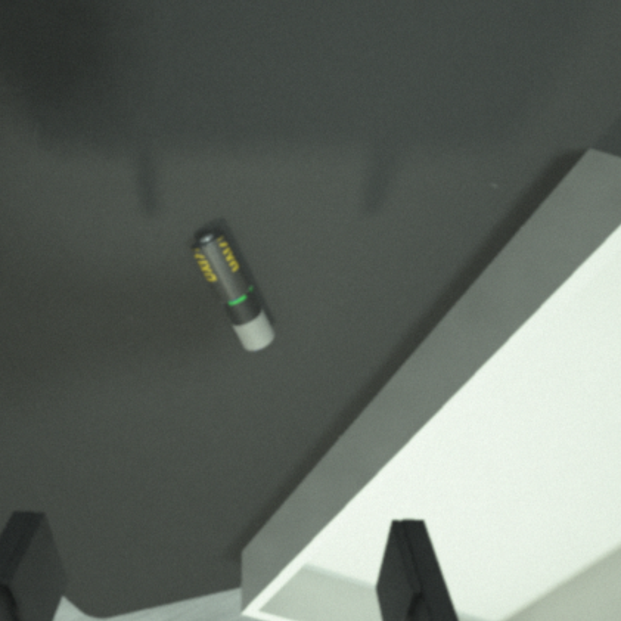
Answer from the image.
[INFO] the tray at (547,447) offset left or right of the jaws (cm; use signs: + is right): 16.0
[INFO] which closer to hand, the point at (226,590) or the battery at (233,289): battery at (233,289)
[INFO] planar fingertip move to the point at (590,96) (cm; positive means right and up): 12.0, 7.6
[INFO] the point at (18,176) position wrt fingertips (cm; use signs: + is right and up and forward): -8.2, 5.1, 11.9
